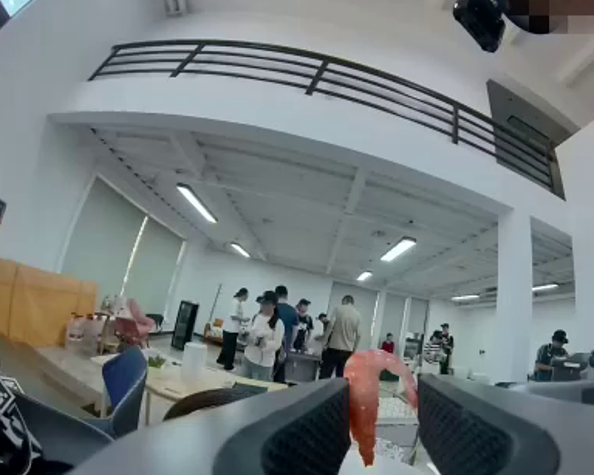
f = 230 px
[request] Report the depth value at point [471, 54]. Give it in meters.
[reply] Point [471, 54] has a depth from the camera of 2.20 meters.
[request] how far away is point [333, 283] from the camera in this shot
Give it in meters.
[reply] The distance from the camera to point [333, 283] is 5.60 meters.
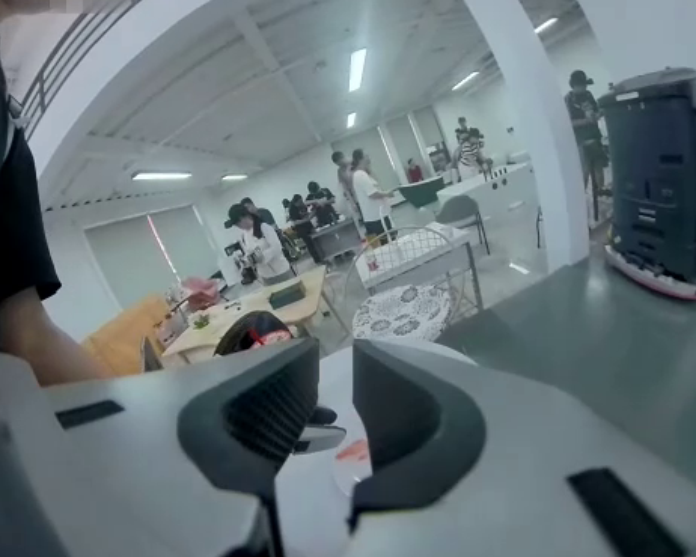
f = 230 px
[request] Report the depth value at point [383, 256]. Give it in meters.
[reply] Point [383, 256] has a depth from the camera of 1.39 meters.
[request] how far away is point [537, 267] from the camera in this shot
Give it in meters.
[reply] The distance from the camera to point [537, 267] is 1.83 meters.
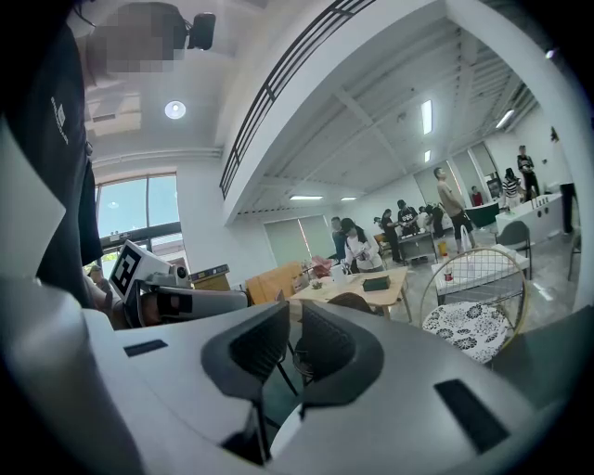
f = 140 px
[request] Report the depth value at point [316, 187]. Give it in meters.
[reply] Point [316, 187] has a depth from the camera of 3.65 meters.
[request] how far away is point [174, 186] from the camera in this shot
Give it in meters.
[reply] The distance from the camera to point [174, 186] is 3.16 meters.
